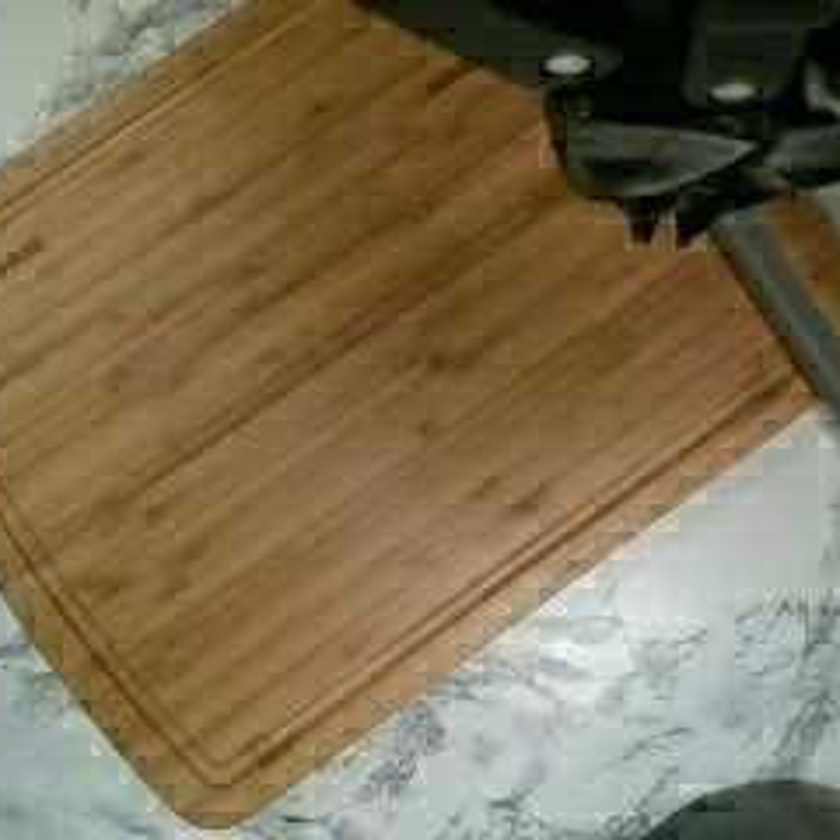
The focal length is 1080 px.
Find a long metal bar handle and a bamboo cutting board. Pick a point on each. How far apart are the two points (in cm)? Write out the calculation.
Long metal bar handle: at (838, 369), depth ≈ 44.0 cm
Bamboo cutting board: at (306, 421), depth ≈ 46.2 cm
Offset across the image ≈ 22.1 cm
Depth offset = 46.2 − 44.0 = 2.2 cm
Total distance = √(offset across the image² + depth offset²) = √(22.1² + 2.2²) = 22.2 cm
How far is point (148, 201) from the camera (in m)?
0.476
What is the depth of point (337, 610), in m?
0.453
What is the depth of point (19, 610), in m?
0.456
